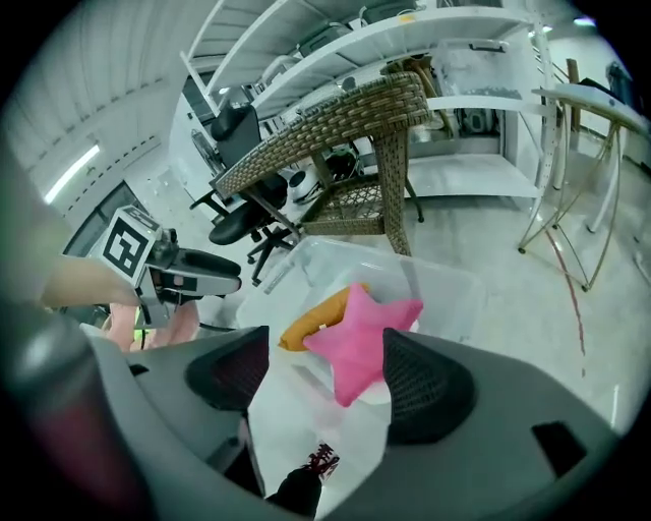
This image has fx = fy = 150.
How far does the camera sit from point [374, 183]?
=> That's 65.9 cm.
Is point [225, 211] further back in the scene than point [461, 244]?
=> Yes.
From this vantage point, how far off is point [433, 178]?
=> I'd say 79.1 cm.
